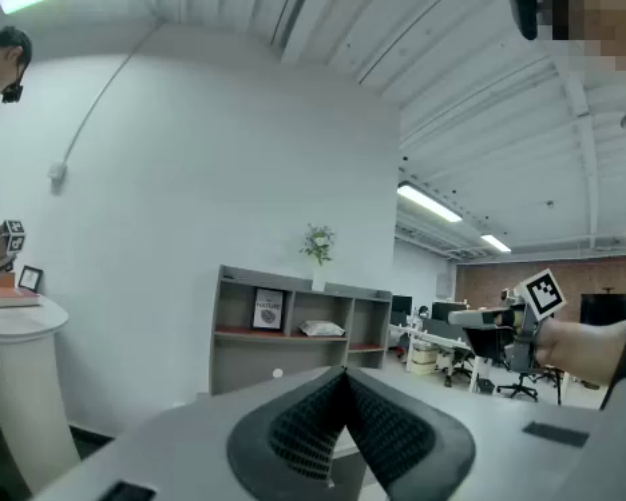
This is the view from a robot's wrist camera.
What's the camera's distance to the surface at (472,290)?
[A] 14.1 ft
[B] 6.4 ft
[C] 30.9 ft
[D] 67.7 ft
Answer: [A] 14.1 ft
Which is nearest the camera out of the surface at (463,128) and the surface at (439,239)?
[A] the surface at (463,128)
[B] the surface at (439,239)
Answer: [A] the surface at (463,128)
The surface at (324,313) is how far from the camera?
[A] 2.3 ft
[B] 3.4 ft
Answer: [B] 3.4 ft
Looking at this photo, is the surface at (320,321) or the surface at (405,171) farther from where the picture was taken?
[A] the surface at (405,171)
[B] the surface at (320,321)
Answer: [A] the surface at (405,171)
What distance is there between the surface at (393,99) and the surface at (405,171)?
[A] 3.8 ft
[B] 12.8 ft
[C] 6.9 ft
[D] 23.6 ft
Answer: [A] 3.8 ft
